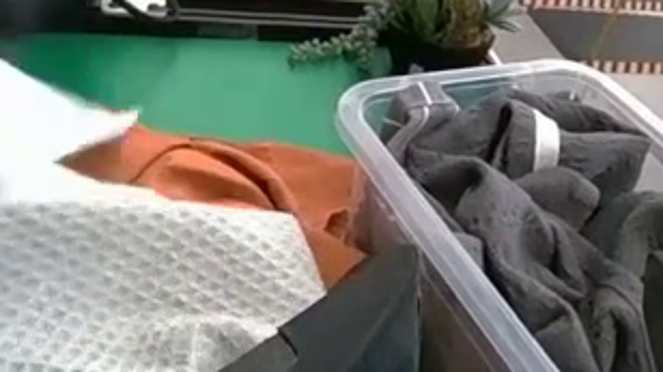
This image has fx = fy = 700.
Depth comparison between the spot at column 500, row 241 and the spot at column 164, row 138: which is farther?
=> spot at column 164, row 138
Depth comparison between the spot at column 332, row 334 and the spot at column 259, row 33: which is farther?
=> spot at column 259, row 33
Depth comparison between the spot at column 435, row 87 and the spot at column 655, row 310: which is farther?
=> spot at column 435, row 87
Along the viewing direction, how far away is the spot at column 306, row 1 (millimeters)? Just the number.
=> 716
